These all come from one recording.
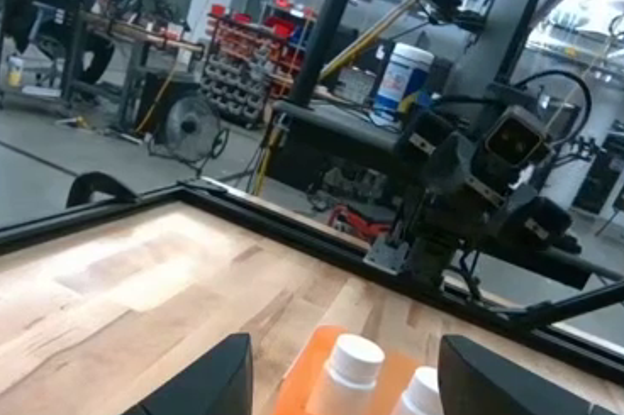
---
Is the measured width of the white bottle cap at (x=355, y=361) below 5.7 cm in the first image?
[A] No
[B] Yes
B

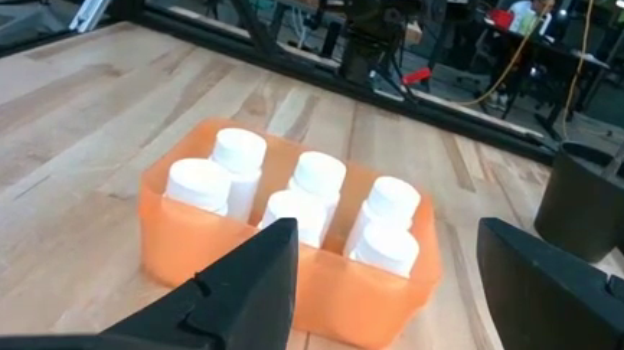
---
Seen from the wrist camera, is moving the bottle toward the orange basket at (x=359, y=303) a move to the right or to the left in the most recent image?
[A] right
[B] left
A

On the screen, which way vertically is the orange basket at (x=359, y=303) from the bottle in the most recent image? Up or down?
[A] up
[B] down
B

